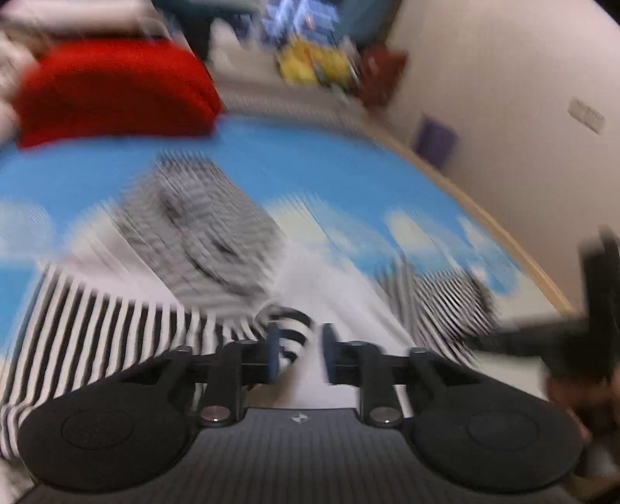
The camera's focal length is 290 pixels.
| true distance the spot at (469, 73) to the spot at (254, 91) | 1111 mm. |
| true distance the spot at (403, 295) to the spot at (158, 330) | 361 mm. |
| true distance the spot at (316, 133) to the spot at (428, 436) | 1182 mm. |
